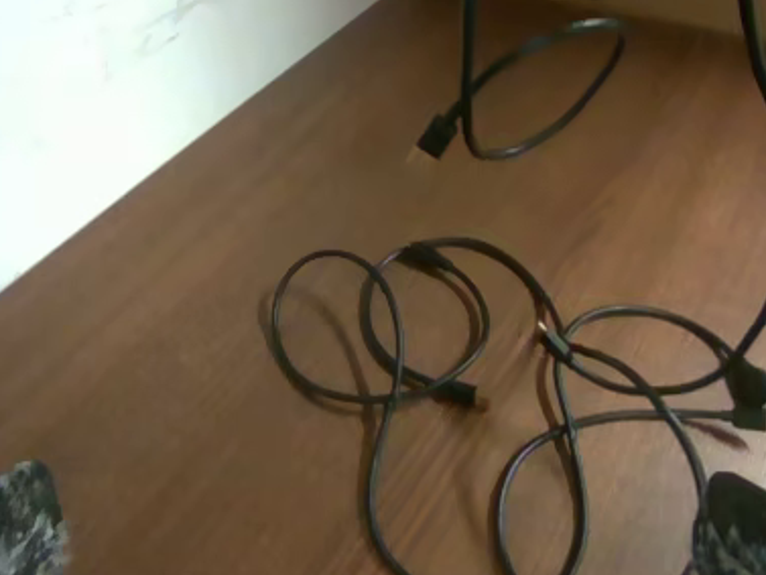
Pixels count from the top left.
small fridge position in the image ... not visible
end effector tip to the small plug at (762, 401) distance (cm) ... 43.9
